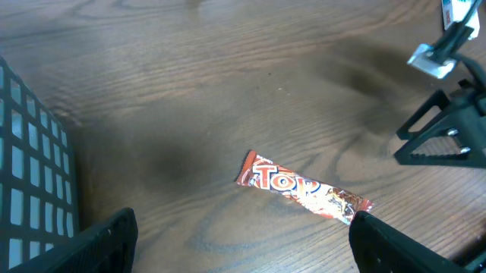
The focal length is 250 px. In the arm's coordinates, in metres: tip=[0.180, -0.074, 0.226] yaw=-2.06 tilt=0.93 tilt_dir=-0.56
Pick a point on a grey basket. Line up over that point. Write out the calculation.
Grey basket: pixel (39, 218)
Spot straight below the gripper: (227, 249)
Offset right in the image: about -0.157 m
Offset up in the image: about 0.017 m
Image right, in the arm's axes = (cos(yaw), sin(yaw)) = (cos(-2.06), sin(-2.06)) = (-0.470, -0.883)
Image up, in the arm's axes = (-sin(yaw), cos(yaw)) = (0.883, -0.470)
Move = offset right * image right + offset up * image up = -0.157 * (-0.470, -0.883) + 0.017 * (0.883, -0.470) = (0.089, 0.131) m
Target = tip + move = (0.180, -0.074) + (0.089, 0.131) = (0.269, 0.057) m
Length of the move = sqrt(0.089^2 + 0.131^2) = 0.158 m
Lined up before the move (within 0.02 m)? 0.158 >= 0.02, so no
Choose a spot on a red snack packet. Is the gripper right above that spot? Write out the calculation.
Red snack packet: pixel (331, 202)
Spot straight below the gripper: (227, 249)
Offset right in the image: about 0.144 m
Offset up in the image: about 0.062 m
Image right, in the arm's axes = (cos(yaw), sin(yaw)) = (cos(-2.06), sin(-2.06)) = (-0.470, -0.883)
Image up, in the arm's axes = (-sin(yaw), cos(yaw)) = (0.883, -0.470)
Move = offset right * image right + offset up * image up = 0.144 * (-0.470, -0.883) + 0.062 * (0.883, -0.470) = (-0.013, -0.156) m
Target = tip + move = (0.180, -0.074) + (-0.013, -0.156) = (0.167, -0.230) m
Length of the move = sqrt((-0.013)^2 + (-0.156)^2) = 0.157 m
Lined up (within 0.02 m)? 0.157 >= 0.02, so no
